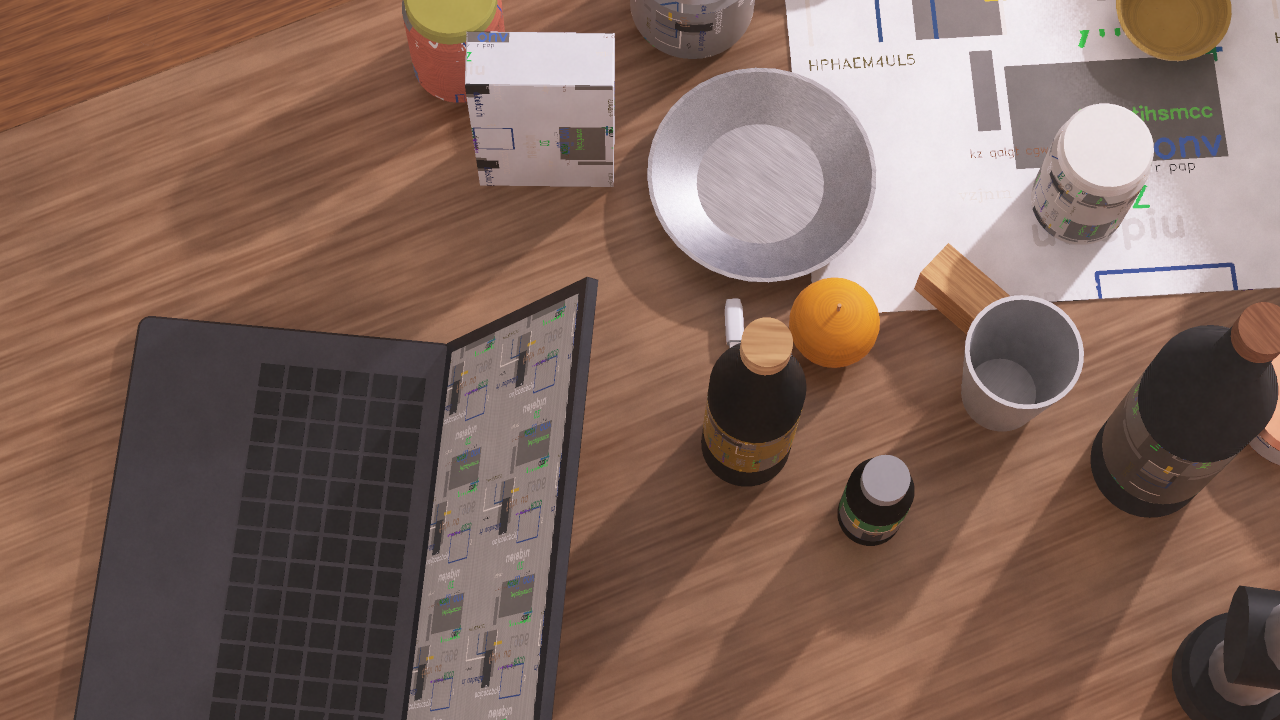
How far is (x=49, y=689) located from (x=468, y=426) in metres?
0.321

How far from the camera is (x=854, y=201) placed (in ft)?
5.290

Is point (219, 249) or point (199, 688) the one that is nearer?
point (199, 688)

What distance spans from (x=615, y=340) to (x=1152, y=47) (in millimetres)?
434

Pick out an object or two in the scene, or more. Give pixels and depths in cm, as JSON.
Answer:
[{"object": "block", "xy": [957, 287], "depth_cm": 157.6}, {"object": "cup", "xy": [1018, 361], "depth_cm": 159.3}]

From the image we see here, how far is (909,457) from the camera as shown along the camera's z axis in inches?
62.23

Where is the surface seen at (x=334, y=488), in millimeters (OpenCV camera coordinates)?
(-202, 85, 1557)

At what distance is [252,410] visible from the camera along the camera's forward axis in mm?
1573

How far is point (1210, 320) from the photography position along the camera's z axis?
5.284ft

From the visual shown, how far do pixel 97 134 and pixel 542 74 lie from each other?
1.187 feet

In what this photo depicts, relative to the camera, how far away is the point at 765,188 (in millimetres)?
1628

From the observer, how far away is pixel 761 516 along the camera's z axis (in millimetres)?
1568

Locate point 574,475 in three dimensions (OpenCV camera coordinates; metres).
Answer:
(-0.039, 0.068, 1.392)

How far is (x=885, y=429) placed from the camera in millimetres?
1586

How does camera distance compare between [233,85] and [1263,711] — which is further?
[233,85]

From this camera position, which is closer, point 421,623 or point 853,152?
point 421,623

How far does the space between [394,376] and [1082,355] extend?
453 mm

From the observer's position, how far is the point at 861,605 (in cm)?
155.2
